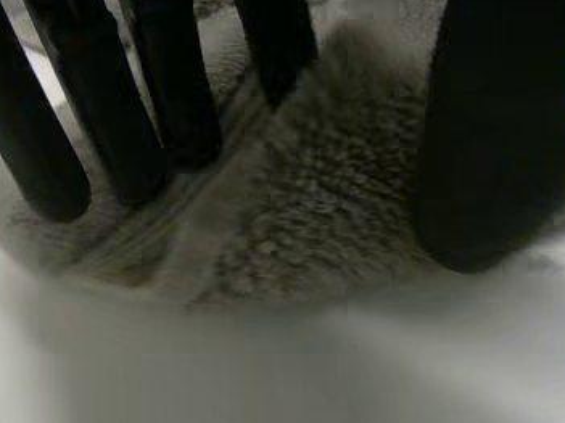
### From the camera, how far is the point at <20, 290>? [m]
Around 0.162 metres.

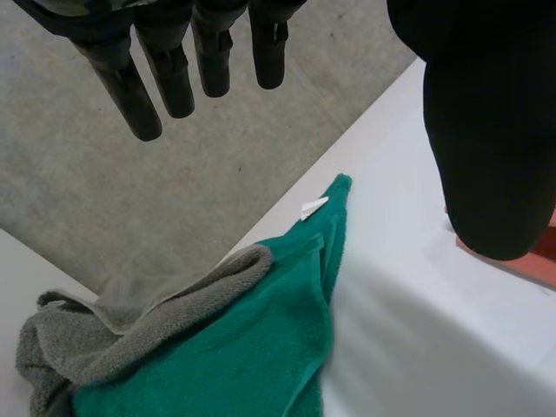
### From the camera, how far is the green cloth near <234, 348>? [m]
Around 0.308 metres.

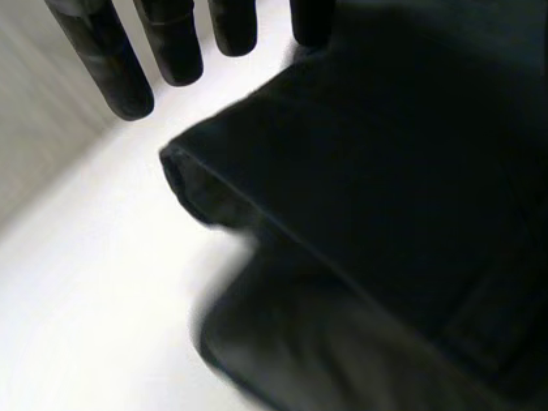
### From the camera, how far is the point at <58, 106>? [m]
Around 0.622 metres.

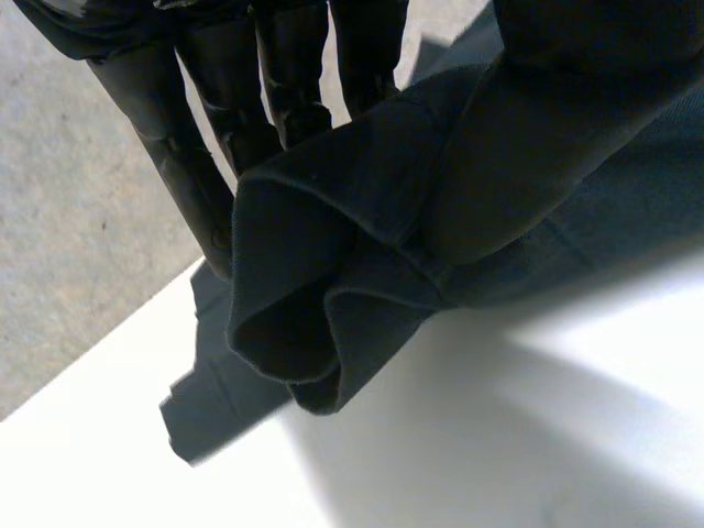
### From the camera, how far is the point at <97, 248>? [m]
Around 0.501 metres.

